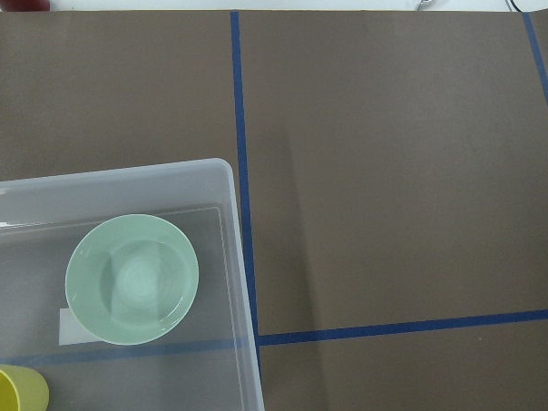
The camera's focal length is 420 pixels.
Give an estimate of the distance between the spot at 61,240 and the green bowl at pixel 132,279. Reply in plain English.
Answer:
Best guess: 86 mm.
How far is the green bowl at pixel 132,279 from me, looking through this camera? Reply in plain English.
Answer:
Roughly 434 mm.
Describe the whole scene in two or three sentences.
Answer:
A translucent plastic bin sits on a brown surface marked with blue tape lines. Inside the bin are a pale green bowl and, at the lower left edge, part of a yellow cup. A dark red object is partly visible at the top left corner.
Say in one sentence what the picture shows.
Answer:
The picture shows a pale green bowl and a partly visible yellow cup in a clear plastic bin on a brown surface with blue tape lines.
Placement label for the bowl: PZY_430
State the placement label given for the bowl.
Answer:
PZY_430
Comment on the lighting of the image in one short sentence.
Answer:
The lighting is soft and somewhat dim, with faint shadows.
